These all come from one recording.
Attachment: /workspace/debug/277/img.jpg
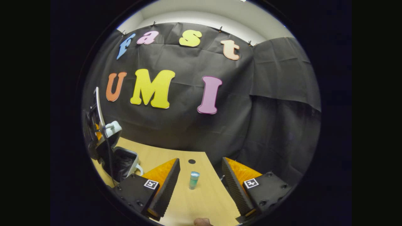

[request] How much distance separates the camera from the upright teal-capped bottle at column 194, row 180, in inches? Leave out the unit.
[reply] 15.3
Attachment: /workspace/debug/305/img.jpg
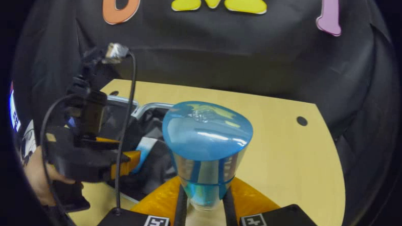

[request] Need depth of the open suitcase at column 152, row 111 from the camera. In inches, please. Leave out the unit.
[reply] 21.2
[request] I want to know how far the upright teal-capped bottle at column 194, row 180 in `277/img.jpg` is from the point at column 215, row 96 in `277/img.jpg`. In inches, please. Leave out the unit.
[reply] 25.4
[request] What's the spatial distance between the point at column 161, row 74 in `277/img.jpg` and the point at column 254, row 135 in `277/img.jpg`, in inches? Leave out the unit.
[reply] 39.4
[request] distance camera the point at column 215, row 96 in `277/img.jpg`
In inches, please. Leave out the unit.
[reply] 29.6
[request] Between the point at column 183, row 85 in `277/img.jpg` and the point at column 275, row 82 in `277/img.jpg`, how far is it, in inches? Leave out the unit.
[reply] 30.3
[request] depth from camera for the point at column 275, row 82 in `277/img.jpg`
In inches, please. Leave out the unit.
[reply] 24.9
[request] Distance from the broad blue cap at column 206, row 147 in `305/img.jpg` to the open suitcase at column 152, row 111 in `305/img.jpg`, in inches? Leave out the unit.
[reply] 19.7
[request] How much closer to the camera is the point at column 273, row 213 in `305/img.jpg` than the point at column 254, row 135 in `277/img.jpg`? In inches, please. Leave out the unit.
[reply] 31.9
